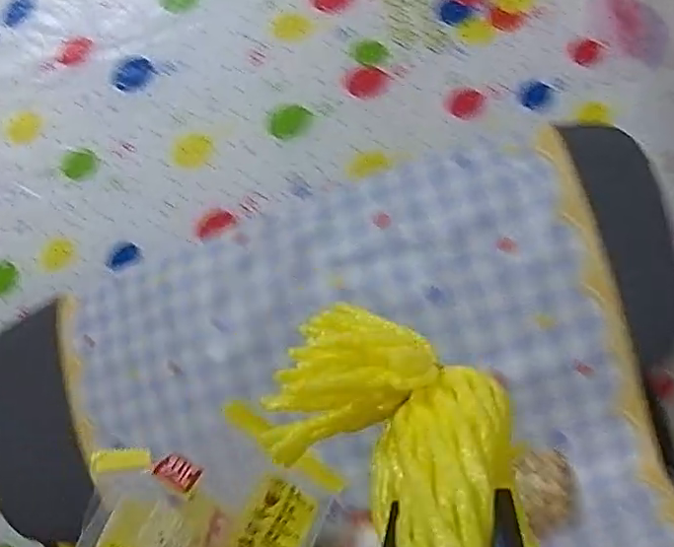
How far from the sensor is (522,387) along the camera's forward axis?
542 mm

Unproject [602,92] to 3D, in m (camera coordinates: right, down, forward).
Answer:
(0.350, -0.262, 0.755)

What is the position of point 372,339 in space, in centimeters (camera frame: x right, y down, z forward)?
(0.8, 1.4, 13.3)

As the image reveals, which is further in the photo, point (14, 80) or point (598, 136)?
point (14, 80)

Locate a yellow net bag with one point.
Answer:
(447, 496)

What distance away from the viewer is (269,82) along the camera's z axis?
2.418 feet

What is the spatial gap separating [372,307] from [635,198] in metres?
0.276

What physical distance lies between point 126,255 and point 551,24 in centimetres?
62.9

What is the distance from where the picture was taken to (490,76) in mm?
748

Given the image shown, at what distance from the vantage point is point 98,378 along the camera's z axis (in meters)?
0.635

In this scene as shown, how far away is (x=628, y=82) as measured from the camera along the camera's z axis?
2.476ft

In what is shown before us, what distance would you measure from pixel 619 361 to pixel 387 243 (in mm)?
249

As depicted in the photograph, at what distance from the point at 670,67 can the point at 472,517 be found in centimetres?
76.9

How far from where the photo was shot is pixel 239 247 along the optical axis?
2.049 feet

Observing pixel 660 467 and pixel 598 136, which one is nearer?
pixel 660 467

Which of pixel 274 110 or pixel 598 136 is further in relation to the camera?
pixel 274 110

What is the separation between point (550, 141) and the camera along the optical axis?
57.0cm

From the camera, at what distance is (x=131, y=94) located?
72.9cm
